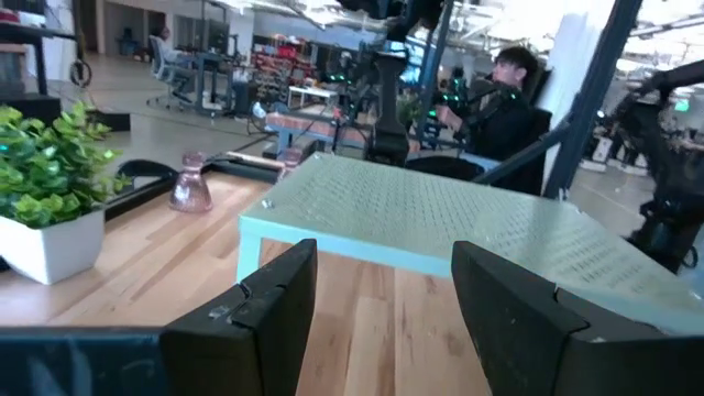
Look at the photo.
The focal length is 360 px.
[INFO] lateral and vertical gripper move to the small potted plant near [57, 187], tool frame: left: 29.1 cm and down: 4.6 cm
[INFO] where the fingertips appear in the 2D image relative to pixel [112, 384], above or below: above
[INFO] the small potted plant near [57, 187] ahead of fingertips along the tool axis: 21.9 cm
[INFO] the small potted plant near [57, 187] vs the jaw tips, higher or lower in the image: higher
